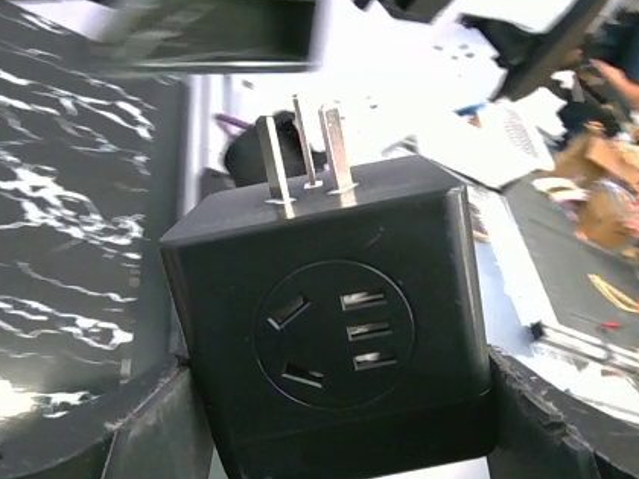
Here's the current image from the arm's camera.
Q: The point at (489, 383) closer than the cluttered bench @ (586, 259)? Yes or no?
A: Yes.
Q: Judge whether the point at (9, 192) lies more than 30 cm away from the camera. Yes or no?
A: Yes.
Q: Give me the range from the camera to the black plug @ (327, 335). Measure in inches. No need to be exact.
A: I'd say 4 in.
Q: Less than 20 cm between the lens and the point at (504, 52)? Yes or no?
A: No.
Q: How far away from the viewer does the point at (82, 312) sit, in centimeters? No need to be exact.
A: 47 cm.
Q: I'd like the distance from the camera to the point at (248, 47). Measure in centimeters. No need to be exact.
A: Close to 20 cm.
